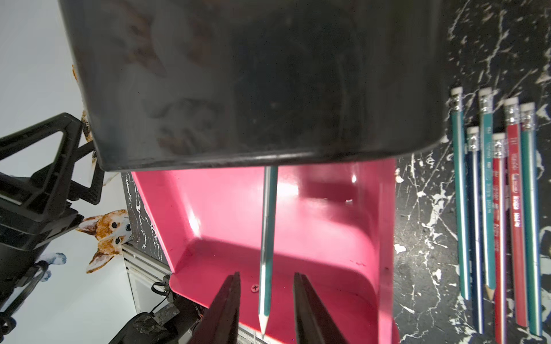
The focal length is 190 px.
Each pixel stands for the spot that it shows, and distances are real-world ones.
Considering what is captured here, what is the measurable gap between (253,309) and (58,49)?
0.648 metres

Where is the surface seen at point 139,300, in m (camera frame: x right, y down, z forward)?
(-0.409, 0.375, 0.614)

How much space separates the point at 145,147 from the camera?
0.310 feet

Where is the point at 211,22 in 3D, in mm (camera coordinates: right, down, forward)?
(-19, -48, 65)

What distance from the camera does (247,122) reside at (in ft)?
0.210

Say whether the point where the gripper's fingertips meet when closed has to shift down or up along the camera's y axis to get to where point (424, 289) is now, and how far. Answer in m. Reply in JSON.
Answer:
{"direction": "down", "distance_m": 0.068}

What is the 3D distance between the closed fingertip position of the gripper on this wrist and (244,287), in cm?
6.1

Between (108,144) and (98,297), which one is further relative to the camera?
(98,297)

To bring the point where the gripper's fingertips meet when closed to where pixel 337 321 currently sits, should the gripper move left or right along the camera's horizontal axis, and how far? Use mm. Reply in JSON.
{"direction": "right", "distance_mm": 42}

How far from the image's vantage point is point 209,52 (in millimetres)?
67

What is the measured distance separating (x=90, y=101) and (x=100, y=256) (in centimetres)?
63.0

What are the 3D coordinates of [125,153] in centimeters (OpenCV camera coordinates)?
(-7.8, -1.1, 10.6)

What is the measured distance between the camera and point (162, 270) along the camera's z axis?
0.492 m

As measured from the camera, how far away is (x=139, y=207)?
1.607 ft

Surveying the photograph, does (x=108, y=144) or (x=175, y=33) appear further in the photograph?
(x=108, y=144)

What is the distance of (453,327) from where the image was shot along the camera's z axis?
205mm

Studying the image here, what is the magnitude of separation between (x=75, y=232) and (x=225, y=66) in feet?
2.196

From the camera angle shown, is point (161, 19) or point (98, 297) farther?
point (98, 297)

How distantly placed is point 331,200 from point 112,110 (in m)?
0.134

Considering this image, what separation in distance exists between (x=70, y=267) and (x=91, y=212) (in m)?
0.134

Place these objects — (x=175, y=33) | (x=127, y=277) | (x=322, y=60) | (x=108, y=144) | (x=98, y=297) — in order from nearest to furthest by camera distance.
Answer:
(x=322, y=60) → (x=175, y=33) → (x=108, y=144) → (x=98, y=297) → (x=127, y=277)

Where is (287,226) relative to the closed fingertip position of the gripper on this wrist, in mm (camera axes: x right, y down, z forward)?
(14, -15, 48)

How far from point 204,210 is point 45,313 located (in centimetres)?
62.7

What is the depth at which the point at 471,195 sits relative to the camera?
0.174 m

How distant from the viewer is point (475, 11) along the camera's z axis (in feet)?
0.510

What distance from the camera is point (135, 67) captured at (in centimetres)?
8.8

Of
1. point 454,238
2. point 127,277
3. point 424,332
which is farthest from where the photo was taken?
point 127,277
